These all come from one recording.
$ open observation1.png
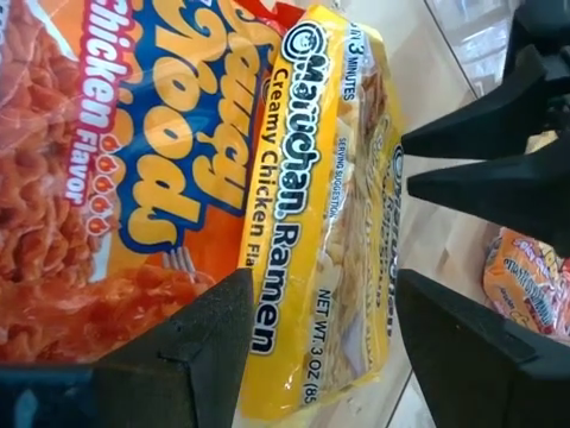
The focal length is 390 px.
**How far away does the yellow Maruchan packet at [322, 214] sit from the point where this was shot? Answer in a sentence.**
The camera is separated from the yellow Maruchan packet at [322, 214] by 114 millimeters.

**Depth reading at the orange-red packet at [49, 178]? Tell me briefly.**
The depth at the orange-red packet at [49, 178] is 81 millimeters.

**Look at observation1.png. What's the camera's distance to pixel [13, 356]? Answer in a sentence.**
Relative to the camera, pixel [13, 356] sits at a depth of 79 millimeters.

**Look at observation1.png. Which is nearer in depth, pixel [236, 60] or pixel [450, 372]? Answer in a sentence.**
For pixel [236, 60] versus pixel [450, 372], closer to the camera is pixel [450, 372].

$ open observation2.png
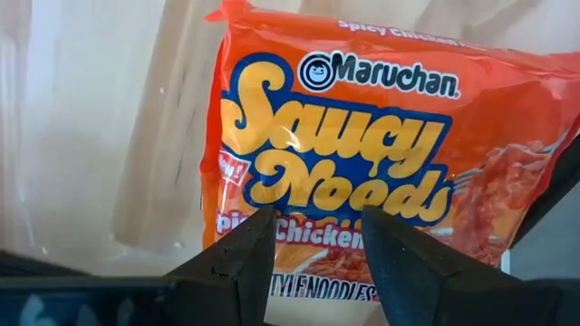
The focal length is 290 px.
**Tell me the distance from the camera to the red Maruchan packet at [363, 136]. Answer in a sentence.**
Measured from the camera, the red Maruchan packet at [363, 136] is 94 millimeters away.

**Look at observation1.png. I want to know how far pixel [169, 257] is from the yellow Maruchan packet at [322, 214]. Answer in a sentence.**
From pixel [169, 257] to the yellow Maruchan packet at [322, 214] it is 45 millimeters.

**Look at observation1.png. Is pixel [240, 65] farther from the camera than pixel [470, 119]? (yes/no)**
No.

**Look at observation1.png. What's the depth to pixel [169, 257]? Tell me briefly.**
Along the camera's viewing axis, pixel [169, 257] is 104 millimeters out.

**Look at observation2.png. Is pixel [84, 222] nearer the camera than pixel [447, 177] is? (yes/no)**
No.

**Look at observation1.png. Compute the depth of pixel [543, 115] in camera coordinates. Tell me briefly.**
Pixel [543, 115] has a depth from the camera of 193 millimeters.

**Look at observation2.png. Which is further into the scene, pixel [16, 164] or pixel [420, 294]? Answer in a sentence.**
Between pixel [16, 164] and pixel [420, 294], the one lying at greater depth is pixel [16, 164].

